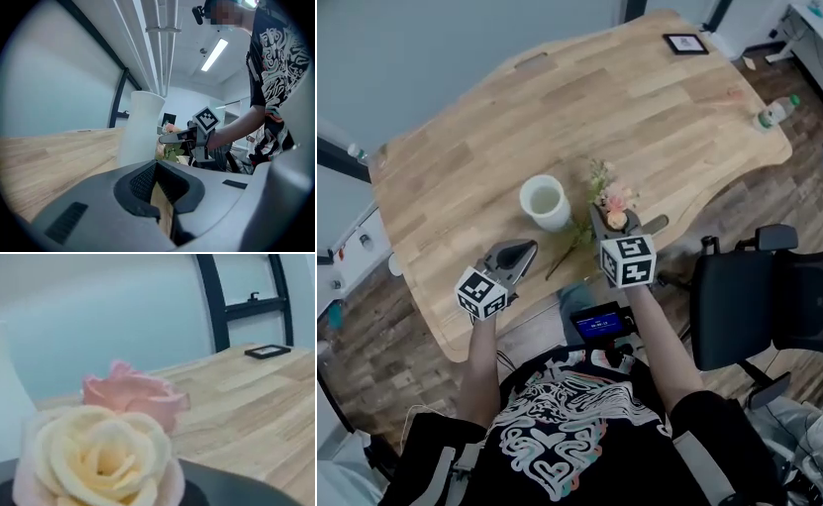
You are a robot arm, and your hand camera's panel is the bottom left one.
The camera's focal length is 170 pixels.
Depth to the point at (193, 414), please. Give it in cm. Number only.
38.3
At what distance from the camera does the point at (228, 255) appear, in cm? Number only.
115.2
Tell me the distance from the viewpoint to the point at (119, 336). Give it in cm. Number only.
99.6
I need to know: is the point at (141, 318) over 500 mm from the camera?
yes
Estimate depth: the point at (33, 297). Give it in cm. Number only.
73.2
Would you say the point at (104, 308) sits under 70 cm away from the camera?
no
